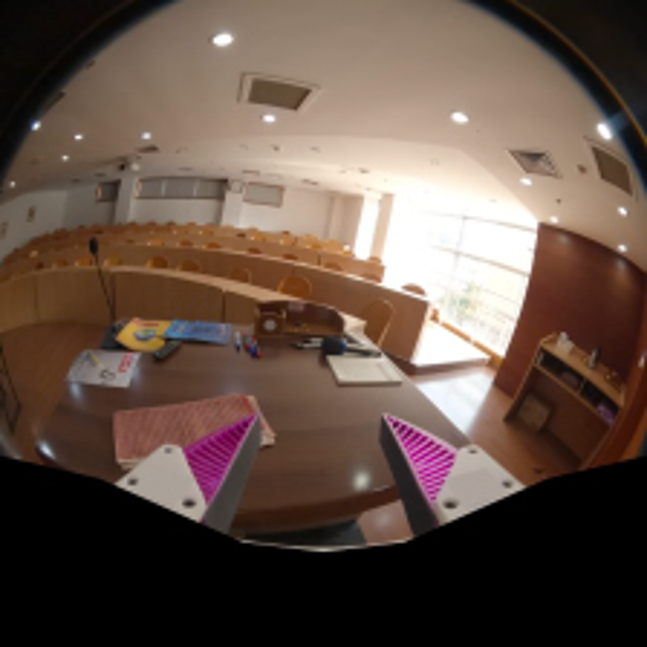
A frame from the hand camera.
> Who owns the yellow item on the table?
Can't tell from the photo.
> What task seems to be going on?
The gripper seems to be about to handle or tidy the reddish cloth-like item on the table.
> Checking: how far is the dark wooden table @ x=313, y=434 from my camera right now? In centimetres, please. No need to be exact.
59 cm
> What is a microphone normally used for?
It picks up sound, such as a speaker's voice, so it can be amplified or recorded.
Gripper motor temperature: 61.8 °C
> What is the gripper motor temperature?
61.8 °C
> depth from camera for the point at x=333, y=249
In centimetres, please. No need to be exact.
560 cm
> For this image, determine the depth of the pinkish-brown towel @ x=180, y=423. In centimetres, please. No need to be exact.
49 cm
